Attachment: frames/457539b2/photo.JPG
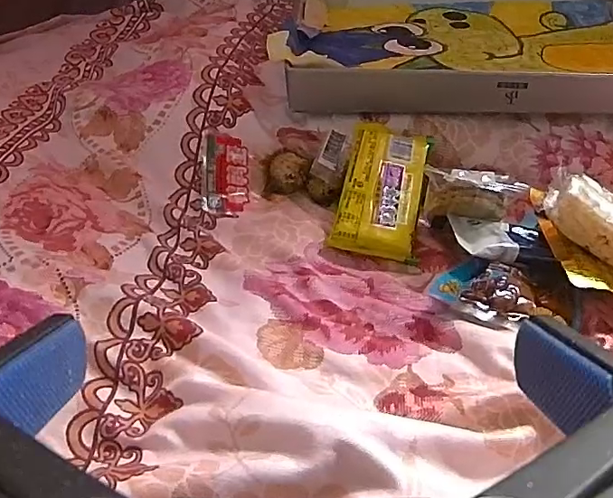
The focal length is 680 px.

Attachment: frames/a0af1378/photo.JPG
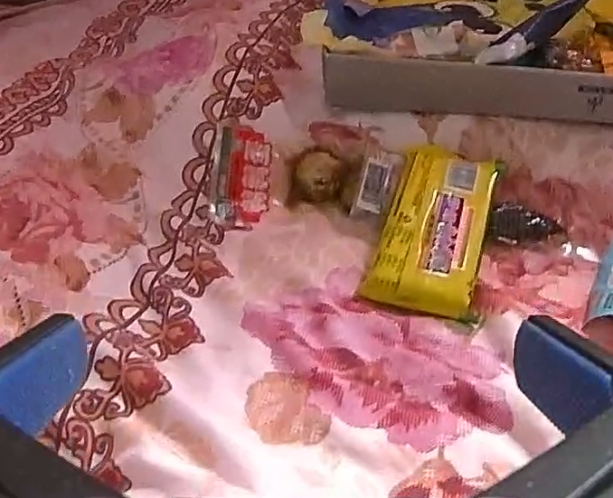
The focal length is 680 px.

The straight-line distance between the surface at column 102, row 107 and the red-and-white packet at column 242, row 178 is 13.4 cm.
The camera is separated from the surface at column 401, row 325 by 31.4 cm.
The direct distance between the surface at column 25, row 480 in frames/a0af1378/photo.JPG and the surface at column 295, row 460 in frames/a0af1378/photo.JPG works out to 18.6 cm.
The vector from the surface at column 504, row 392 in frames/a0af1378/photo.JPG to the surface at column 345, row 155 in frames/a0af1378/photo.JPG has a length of 18.7 cm.
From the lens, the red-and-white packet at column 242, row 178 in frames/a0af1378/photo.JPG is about 38.8 cm away.
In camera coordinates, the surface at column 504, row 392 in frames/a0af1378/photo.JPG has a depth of 26.8 cm.
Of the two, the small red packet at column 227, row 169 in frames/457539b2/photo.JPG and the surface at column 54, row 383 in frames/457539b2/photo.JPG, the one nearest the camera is the surface at column 54, row 383 in frames/457539b2/photo.JPG.
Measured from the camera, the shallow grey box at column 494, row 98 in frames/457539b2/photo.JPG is 48.2 cm away.
